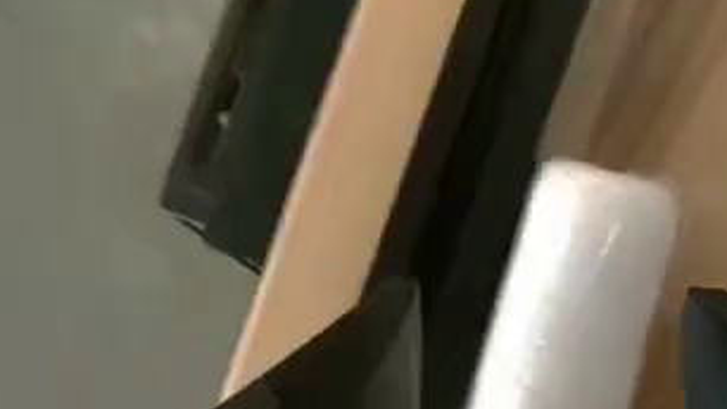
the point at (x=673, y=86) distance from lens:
12.2 centimetres
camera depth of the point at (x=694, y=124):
12.1 centimetres
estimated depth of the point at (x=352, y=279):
12.5 centimetres
